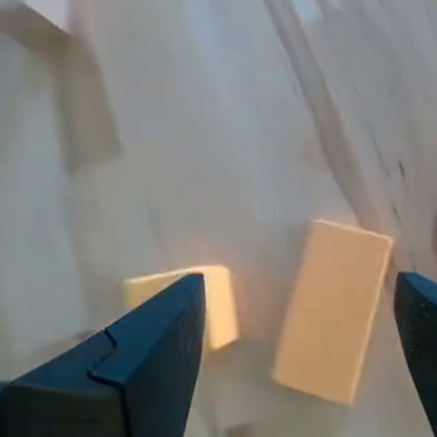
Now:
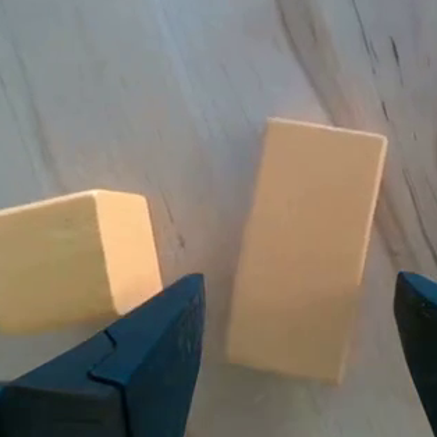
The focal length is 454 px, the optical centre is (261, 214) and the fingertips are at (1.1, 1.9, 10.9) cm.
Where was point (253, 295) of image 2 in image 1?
[296, 339]
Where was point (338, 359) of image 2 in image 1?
[351, 379]
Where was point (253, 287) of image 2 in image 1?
[297, 333]
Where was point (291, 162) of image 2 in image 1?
[327, 254]
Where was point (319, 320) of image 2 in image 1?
[342, 358]
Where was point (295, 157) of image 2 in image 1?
[330, 251]
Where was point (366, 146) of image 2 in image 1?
[377, 243]
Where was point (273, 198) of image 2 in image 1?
[315, 278]
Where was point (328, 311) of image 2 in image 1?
[348, 352]
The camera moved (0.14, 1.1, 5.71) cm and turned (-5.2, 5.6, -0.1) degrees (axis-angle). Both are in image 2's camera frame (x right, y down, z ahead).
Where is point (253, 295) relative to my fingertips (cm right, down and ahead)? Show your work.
In image 1: (296, 339)
Lens distortion: small
With the camera's turn undone = (296, 339) rotated by (5.2, -5.6, 0.1) degrees = (251, 295)
Shift in x = 251 - 253 = -2 px, too small to triangulate
Depth by eye ≈ 10.1 cm
Right of the camera = (x - centre x) × depth / focal length = (253 - 261) × 10.1 / 454 = -0.2 cm
Down from the camera = (y - centre y) × depth / focal length = (295 - 214) × 10.1 / 454 = 1.8 cm
Offset = (right, down, depth) - fingertips = (-0.2, 1.8, 10.1) - (1.1, 1.9, 10.9) = (-1.3, -0.1, -0.8) cm
Between the fingers? yes
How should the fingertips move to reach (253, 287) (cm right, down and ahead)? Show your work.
In image 1: (297, 333)
Lens distortion: small
With the camera's turn undone = (297, 333) rotated by (5.2, -5.6, 0.1) degrees = (252, 290)
Shift in y = 290 - 287 = 3 px, too small to triangulate
Depth by eye ≈ 10.1 cm
Right of the camera = (x - centre x) × depth / focal length = (253 - 261) × 10.1 / 454 = -0.2 cm
Down from the camera = (y - centre y) × depth / focal length = (287 - 214) × 10.1 / 454 = 1.6 cm
Offset = (right, down, depth) - fingertips = (-0.2, 1.6, 10.1) - (1.1, 1.9, 10.9) = (-1.3, -0.3, -0.8) cm
Between the fingers? yes
